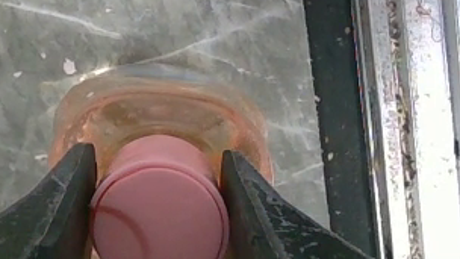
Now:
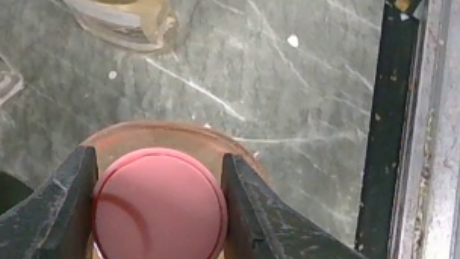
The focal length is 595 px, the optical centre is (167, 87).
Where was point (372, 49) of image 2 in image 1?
out of view
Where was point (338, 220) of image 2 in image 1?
[292, 135]
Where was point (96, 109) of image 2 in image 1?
out of view
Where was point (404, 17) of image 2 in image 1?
out of view
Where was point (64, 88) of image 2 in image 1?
out of view
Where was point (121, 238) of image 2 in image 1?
moved
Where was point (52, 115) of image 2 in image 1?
out of view
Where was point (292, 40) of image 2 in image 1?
out of view
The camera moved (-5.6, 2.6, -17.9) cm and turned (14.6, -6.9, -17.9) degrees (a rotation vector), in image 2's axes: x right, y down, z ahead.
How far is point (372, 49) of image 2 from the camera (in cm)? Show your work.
Same point in image 1: out of view, so can't triangulate
Depth by eye ~ 50.6 cm
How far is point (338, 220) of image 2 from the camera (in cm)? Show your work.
Same point in image 1: (292, 135)
Lens distortion: small
Corrected for the turn = (292, 135) rotated by (-14.6, 6.9, 17.9) degrees = (331, 349)
Shift in y = 349 - 220 = 129 px
Pixels from centre = 349 - 87 = 262 px
Depth = (focal length * move down - pixels from centre * move ahead) / shift = (595 * 2.6 - 262 * (-17.9)) / 129 = (1547 - (-4689.8)) / 129 = 6236.8 / 129 = 48.3 cm
